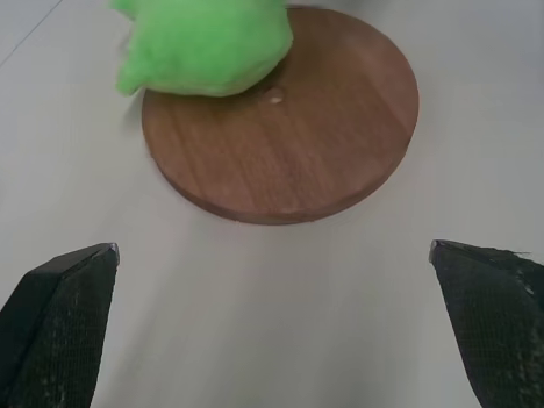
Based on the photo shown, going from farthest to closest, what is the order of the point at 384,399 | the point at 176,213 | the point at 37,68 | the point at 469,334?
1. the point at 37,68
2. the point at 176,213
3. the point at 384,399
4. the point at 469,334

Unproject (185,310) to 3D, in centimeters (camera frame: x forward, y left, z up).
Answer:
(19.1, 3.7, -4.6)

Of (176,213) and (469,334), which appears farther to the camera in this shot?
(176,213)

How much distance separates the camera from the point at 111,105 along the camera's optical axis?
0.253 metres

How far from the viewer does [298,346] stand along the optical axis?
18.1 cm

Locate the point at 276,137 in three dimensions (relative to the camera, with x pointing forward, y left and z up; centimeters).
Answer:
(22.5, -0.1, 3.2)

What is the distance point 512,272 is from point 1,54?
0.316m

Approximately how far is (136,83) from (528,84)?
196 mm

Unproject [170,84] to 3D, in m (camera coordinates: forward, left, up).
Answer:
(0.216, 0.049, 0.057)

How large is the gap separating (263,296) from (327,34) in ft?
0.501

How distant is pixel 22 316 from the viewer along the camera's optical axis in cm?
6.4

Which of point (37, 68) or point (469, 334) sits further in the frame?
point (37, 68)

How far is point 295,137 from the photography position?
22.4 centimetres

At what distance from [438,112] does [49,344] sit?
218 mm

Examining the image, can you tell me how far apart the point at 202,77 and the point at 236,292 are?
9.9 centimetres

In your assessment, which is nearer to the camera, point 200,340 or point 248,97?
point 200,340

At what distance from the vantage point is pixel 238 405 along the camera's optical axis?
0.563 feet

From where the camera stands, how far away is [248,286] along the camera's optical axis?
0.196m

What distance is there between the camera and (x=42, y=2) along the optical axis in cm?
30.8

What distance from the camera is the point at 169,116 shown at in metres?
0.236

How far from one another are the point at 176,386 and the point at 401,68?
0.618ft

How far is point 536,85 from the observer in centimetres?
24.1

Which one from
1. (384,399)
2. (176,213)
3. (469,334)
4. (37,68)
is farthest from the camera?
(37,68)
